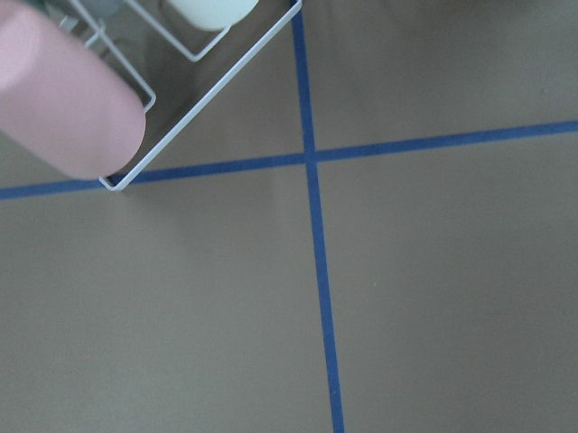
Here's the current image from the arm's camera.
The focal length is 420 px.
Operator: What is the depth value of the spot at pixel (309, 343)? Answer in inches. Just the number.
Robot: 14.6
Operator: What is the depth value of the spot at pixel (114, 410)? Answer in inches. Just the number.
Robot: 14.7
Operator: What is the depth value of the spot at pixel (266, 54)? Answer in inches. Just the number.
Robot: 14.3
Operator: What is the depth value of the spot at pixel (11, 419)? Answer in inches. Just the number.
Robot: 14.8
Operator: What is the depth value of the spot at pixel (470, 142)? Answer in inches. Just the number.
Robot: 14.3
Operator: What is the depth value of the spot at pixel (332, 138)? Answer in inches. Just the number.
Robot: 14.4
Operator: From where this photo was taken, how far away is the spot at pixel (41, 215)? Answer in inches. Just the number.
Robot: 14.5
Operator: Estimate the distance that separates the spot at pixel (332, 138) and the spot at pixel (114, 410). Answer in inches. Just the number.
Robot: 12.2
